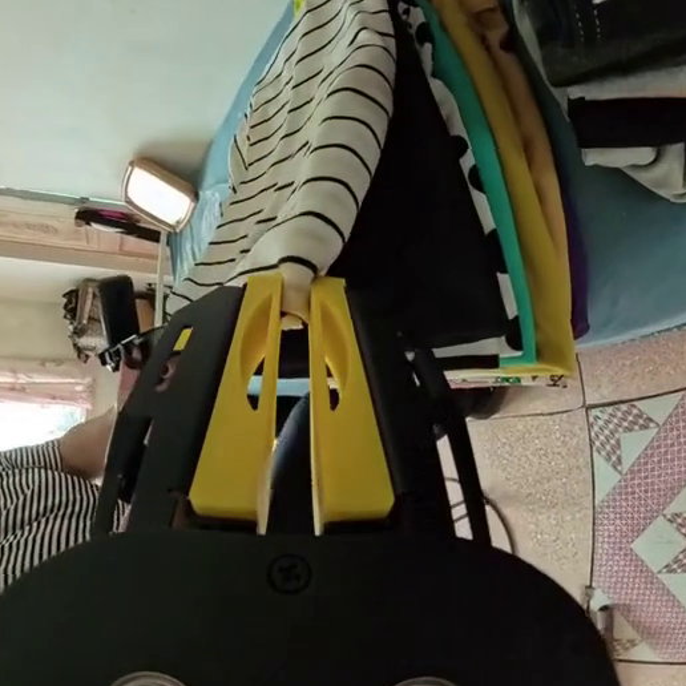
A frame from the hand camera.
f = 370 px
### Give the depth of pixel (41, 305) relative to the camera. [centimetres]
About 296.2 centimetres

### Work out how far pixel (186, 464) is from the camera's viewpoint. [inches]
About 2.6 inches

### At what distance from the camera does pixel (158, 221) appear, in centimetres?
About 170.6 centimetres

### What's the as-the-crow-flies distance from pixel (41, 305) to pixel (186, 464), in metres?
About 4.165 metres

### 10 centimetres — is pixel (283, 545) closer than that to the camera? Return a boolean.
True

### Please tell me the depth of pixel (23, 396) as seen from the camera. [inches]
About 109.8 inches

